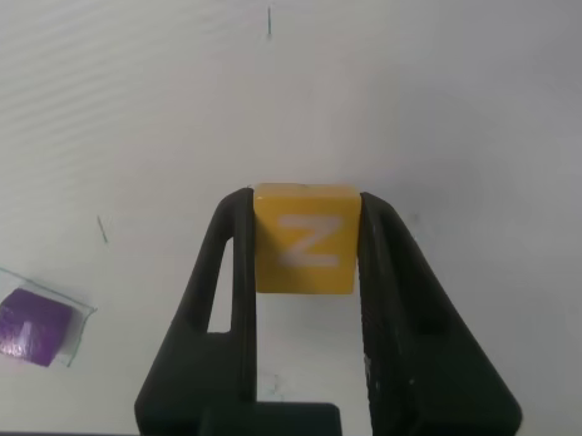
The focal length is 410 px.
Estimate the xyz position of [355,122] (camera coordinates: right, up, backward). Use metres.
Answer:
(0.028, 0.042, -0.180)

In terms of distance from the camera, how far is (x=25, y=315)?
0.19m

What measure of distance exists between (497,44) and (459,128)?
36 millimetres

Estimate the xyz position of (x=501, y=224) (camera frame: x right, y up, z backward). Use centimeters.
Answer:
(10.2, -0.3, -20.3)

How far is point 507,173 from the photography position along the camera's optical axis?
0.634 ft

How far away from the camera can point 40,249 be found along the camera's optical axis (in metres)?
0.19

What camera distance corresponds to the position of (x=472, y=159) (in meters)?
0.19

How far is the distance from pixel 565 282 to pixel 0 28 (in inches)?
11.31

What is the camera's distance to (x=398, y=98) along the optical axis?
17.7cm

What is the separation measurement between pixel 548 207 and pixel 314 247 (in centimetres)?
14.4

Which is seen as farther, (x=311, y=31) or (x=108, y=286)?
(x=108, y=286)

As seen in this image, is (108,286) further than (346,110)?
Yes

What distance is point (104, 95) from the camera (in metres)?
0.17

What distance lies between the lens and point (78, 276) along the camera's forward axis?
0.20m

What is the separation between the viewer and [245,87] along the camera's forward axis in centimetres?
17.1

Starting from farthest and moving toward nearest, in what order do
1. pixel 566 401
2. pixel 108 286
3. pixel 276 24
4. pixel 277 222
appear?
1. pixel 566 401
2. pixel 108 286
3. pixel 276 24
4. pixel 277 222

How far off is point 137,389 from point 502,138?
229 mm

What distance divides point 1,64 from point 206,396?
0.17 meters

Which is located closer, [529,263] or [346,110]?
[346,110]

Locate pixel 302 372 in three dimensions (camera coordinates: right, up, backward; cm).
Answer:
(0.6, -8.7, -22.8)

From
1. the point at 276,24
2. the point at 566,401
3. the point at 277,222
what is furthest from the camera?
the point at 566,401

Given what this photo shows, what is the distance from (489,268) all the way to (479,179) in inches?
1.93

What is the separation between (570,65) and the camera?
0.18 meters
